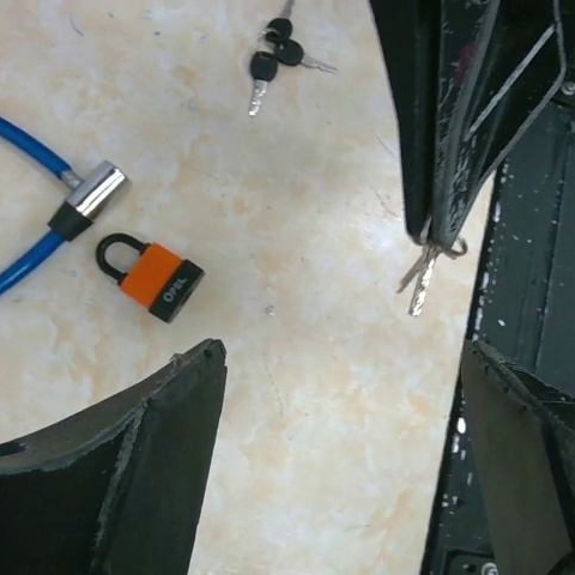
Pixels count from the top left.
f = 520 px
### With pixel x increasing to the right, is the lock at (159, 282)'s x-coordinate minus the image centre's x positive or negative? Format: JSON
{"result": "negative"}

### If the lock is going to bump into the thin metal key at (290, 53) by moving sideways, it has to move which way in the picture, right or left? Format: JSON
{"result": "right"}

### If the thin metal key at (290, 53) were moved to the opposite side of the gripper, would it then be to the left of the gripper from the camera's view? Format: JSON
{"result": "no"}

